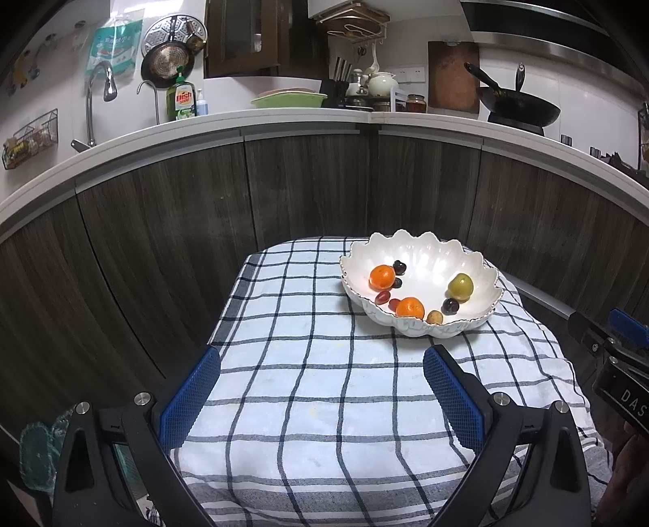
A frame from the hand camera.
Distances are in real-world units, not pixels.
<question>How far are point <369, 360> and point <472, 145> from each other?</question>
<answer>0.580 m</answer>
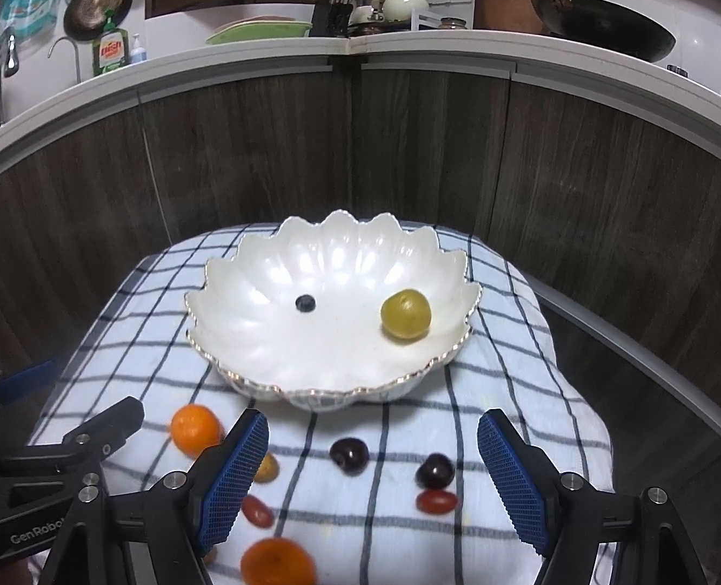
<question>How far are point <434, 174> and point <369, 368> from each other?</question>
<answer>0.426 m</answer>
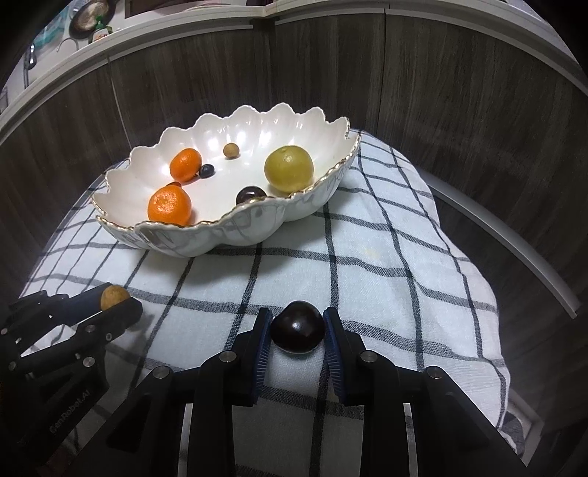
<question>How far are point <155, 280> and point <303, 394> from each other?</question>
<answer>0.149 m</answer>
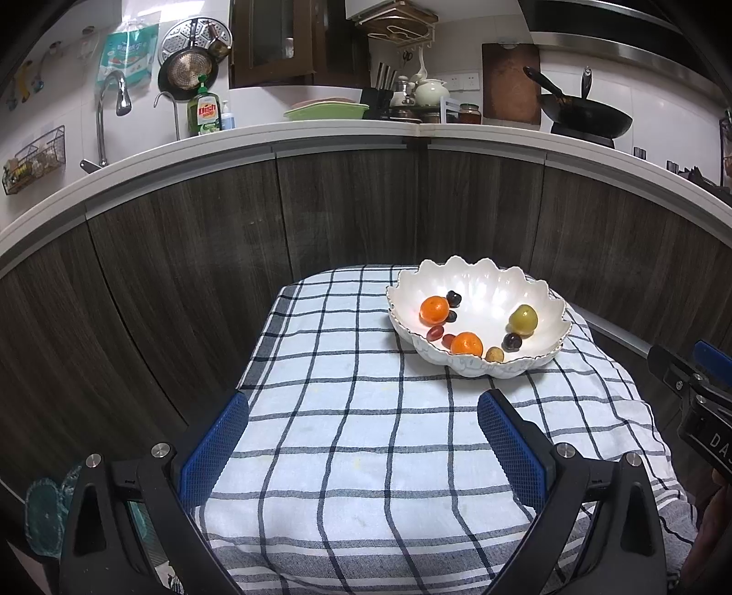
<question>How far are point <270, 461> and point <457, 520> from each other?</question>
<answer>0.194 m</answer>
